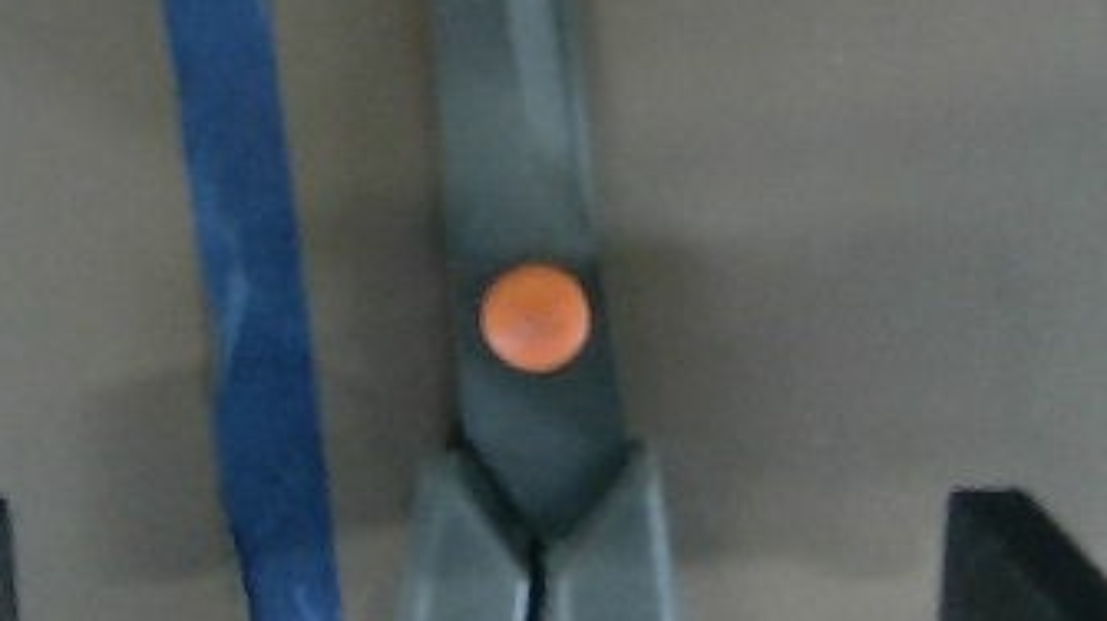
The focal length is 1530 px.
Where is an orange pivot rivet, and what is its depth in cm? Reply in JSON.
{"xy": [533, 312], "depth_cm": 14.4}
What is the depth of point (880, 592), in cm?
15.7
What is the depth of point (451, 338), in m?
0.15
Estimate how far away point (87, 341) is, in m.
0.15
